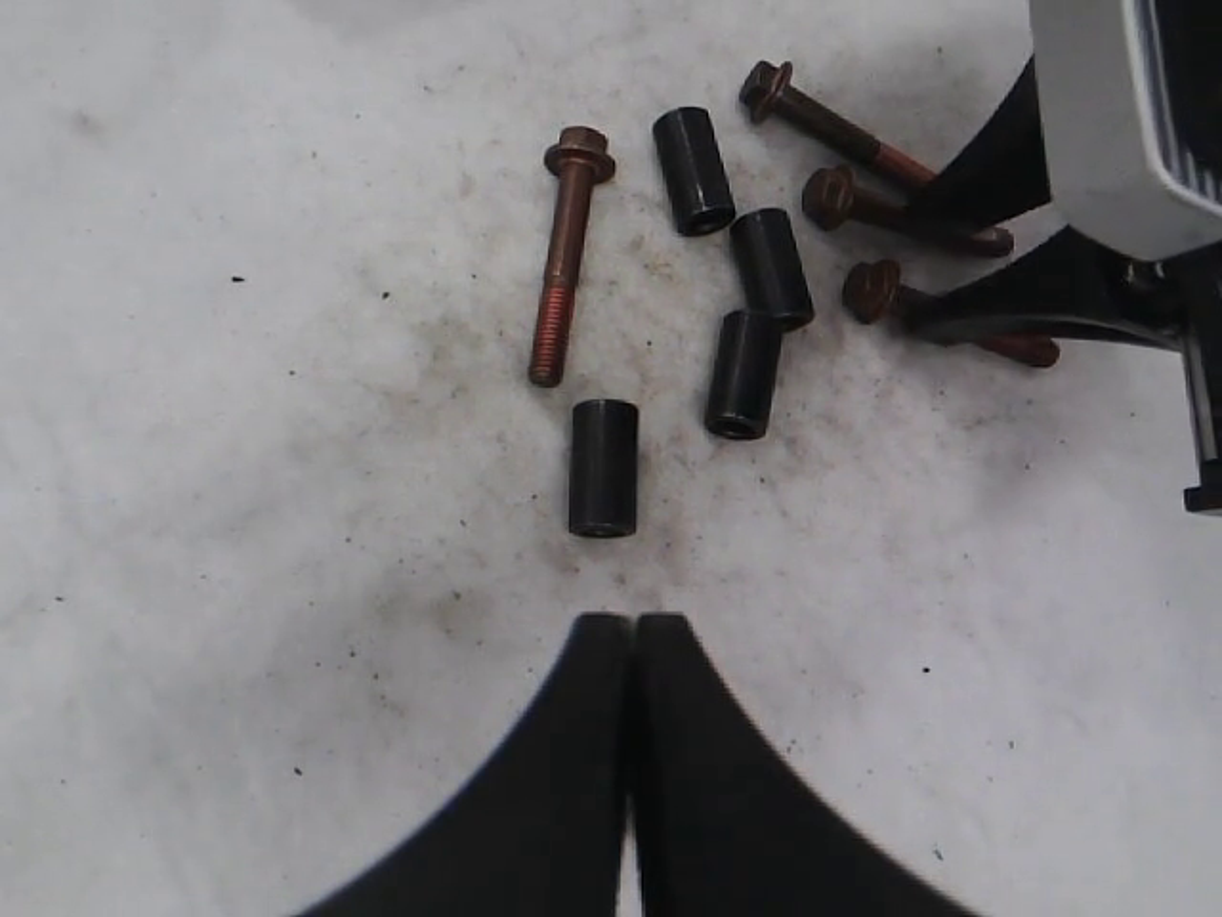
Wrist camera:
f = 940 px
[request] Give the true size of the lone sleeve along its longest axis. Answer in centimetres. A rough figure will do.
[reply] 4 cm
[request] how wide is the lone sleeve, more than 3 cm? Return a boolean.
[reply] false
